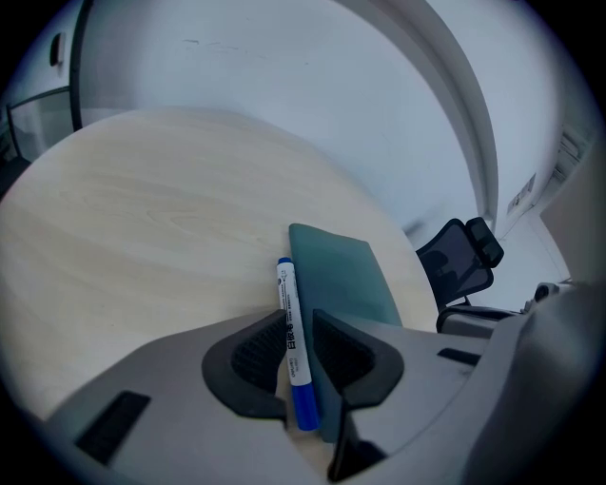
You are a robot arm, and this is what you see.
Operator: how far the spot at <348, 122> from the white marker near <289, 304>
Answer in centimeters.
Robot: Around 73.1 centimetres.
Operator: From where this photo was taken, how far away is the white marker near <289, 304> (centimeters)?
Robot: Around 12.4 centimetres.
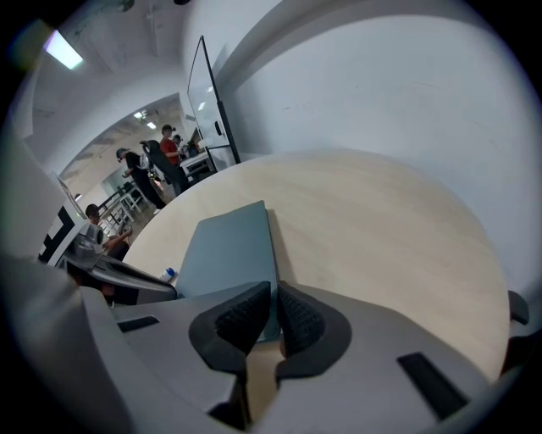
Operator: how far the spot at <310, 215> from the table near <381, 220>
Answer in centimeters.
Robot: Around 11.9 centimetres.
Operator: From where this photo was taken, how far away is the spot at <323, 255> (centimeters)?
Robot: Around 15.2 centimetres.
